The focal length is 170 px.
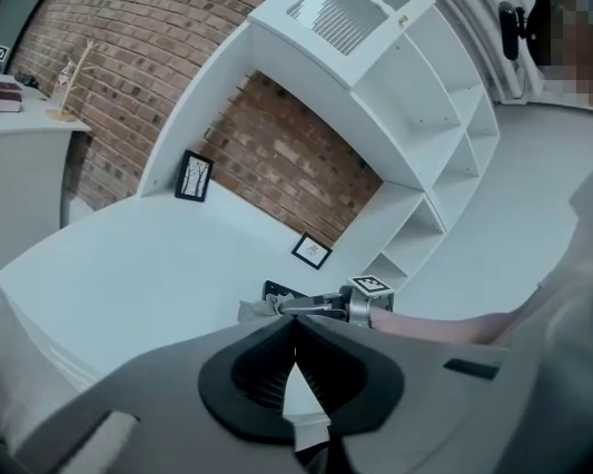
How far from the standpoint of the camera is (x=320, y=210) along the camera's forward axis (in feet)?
2.57

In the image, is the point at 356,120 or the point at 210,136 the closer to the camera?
the point at 356,120

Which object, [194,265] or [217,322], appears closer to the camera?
[217,322]

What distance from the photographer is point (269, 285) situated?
391 millimetres

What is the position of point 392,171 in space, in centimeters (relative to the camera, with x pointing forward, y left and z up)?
(56.2, -36.1, 24.3)

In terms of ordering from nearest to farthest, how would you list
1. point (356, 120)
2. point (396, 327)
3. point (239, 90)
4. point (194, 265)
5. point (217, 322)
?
point (396, 327) < point (217, 322) < point (194, 265) < point (356, 120) < point (239, 90)

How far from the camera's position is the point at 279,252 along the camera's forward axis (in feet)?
2.17

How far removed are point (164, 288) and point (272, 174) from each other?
58.0 centimetres

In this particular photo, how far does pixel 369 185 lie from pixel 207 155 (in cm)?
74.7

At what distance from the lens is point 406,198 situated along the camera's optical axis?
550mm

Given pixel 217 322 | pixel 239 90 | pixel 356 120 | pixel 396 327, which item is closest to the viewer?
pixel 396 327

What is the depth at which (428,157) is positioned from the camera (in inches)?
20.07

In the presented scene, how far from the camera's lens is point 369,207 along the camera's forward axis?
0.70m

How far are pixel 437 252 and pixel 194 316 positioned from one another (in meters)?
0.94

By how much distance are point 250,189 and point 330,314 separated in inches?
23.45

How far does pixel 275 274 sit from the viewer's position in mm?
491

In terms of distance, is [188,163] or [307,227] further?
[307,227]

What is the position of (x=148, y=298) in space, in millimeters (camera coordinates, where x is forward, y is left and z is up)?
(186, 211, -90)

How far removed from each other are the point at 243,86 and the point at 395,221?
2.522 ft

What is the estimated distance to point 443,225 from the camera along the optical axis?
0.58 m

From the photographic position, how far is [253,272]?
0.42m

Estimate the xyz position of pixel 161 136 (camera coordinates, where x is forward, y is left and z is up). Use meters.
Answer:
(0.285, 0.308, 0.231)

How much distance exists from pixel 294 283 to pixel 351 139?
553mm
